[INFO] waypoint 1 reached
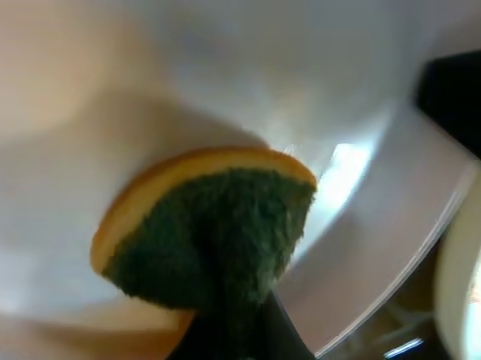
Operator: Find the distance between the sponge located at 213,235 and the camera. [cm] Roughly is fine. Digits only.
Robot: 9
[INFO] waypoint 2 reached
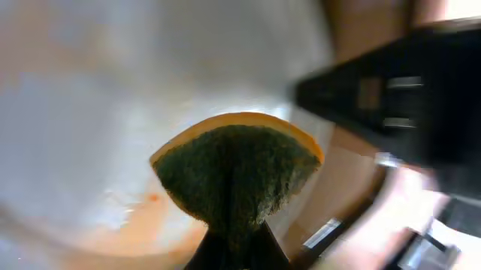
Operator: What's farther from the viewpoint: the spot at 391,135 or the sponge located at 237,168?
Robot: spot at 391,135
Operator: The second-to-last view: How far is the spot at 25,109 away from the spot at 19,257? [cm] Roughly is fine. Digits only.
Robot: 4
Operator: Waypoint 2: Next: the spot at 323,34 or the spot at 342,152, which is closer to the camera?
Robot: spot at 323,34
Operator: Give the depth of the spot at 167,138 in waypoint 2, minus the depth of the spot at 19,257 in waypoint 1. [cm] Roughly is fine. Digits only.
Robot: 4
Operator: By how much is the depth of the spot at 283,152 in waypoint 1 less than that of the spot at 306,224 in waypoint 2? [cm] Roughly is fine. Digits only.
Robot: 12
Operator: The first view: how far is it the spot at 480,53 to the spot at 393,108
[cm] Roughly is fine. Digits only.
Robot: 3
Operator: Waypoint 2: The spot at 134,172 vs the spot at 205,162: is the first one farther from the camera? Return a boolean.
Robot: True
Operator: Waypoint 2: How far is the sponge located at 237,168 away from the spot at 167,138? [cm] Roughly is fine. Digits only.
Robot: 6
